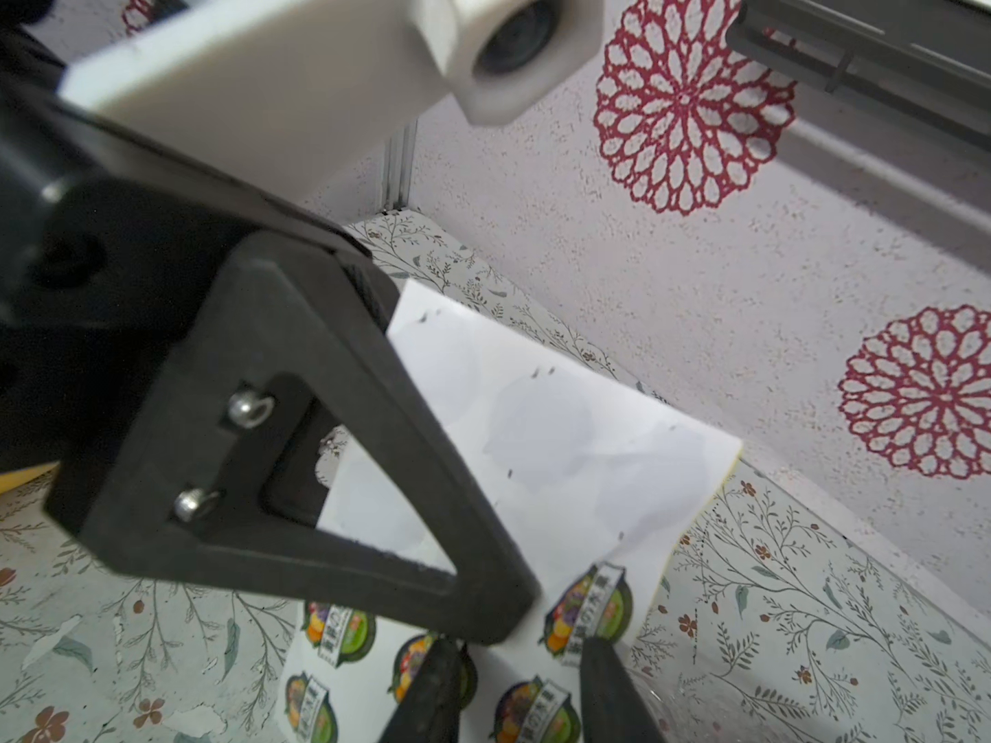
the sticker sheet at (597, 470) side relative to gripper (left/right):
right
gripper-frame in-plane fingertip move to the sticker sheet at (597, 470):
right: 1.4 cm, then up: 3.6 cm
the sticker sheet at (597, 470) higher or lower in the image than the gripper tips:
higher
